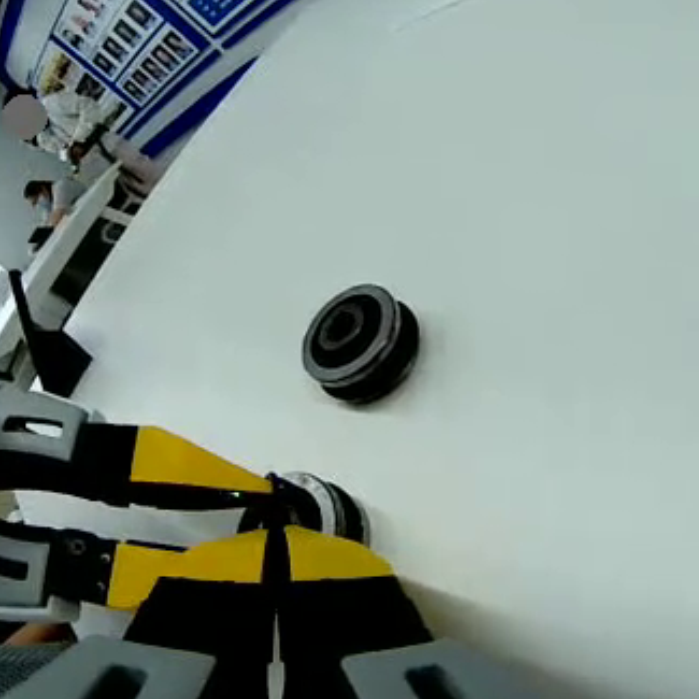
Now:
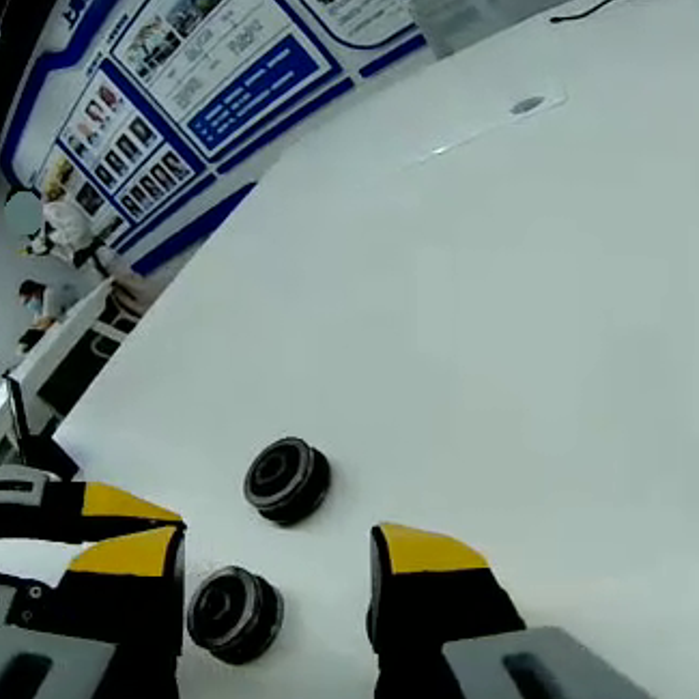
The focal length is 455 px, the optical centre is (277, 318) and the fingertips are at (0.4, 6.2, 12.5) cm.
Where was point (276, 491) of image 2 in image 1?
[350, 359]
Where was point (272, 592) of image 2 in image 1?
[353, 506]
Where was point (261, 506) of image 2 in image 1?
[329, 381]
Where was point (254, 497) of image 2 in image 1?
[320, 370]
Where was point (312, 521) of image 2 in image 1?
[402, 397]
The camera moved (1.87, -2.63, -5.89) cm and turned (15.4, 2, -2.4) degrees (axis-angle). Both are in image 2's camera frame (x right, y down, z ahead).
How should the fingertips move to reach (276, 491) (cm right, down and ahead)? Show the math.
Match in image 1: (350, 359)
Lens distortion: small
Without the rotation = (350, 359) rotated by (-15.4, -2, 2.4) degrees = (333, 491)
Shift in x = 333 - 276 = 57 px
Pixels from centre = 333 - 277 = 56 px
Depth = (focal length × move right - pixels from centre × move ahead) / shift = (455 × 1.87 - 56 × (-5.89)) / 57 = (850.85 - (-329.84)) / 57 = 1180.69 / 57 = 20.7 cm
Right of the camera ≈ 0.0 cm
Down from the camera ≈ 8.3 cm
From the fingertips = (right, down, depth) - fingertips = (0.0, 8.3, 20.7) - (0.4, 6.2, 12.5) = (-0.4, 2.1, 8.2) cm
Would closing now pinch that exact spot? no
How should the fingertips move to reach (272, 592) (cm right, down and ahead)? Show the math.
Match in image 1: (353, 506)
Lens distortion: too large to triangulate
Depth ≈ 16.8 cm
Right of the camera ≈ -0.2 cm
Down from the camera ≈ 11.6 cm
From the fingertips = (right, down, depth) - fingertips = (-0.2, 11.6, 16.8) - (0.4, 6.2, 12.5) = (-0.6, 5.4, 4.3) cm
Would closing now pinch that exact spot? no
